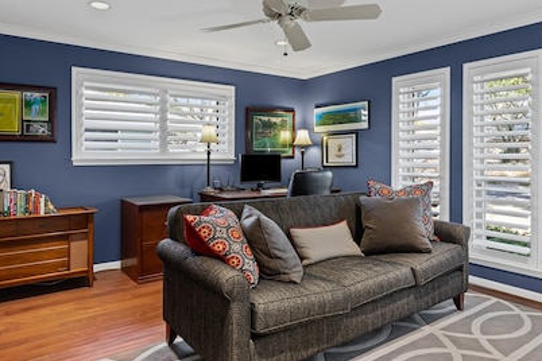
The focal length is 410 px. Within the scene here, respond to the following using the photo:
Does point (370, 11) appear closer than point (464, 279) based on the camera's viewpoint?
Yes

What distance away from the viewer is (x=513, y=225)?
3.74 metres

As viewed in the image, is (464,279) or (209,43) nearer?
(464,279)

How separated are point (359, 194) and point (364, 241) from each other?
57 centimetres

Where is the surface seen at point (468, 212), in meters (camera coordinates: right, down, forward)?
(1.94, 0.30, 4.07)

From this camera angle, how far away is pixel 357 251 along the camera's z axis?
322 centimetres

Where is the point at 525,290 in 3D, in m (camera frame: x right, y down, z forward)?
(2.26, 0.97, 3.72)

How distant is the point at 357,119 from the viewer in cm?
522

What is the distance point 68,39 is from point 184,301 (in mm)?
3170

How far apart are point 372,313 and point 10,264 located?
3.09 metres

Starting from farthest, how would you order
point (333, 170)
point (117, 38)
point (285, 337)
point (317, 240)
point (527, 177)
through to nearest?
1. point (333, 170)
2. point (117, 38)
3. point (527, 177)
4. point (317, 240)
5. point (285, 337)

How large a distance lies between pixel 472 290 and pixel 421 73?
2278mm

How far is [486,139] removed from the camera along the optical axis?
395cm

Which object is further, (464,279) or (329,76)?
(329,76)

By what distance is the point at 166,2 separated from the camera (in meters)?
3.24

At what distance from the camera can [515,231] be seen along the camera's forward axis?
376 centimetres

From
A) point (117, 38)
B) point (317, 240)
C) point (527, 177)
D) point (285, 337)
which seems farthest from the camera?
point (117, 38)

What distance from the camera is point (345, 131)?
543cm

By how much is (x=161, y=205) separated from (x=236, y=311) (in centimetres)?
241

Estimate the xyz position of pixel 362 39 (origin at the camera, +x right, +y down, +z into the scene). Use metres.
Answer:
(0.97, -1.51, 4.29)

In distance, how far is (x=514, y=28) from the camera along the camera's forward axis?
11.9ft

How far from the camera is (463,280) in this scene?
3378 millimetres

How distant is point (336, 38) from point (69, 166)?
3092mm
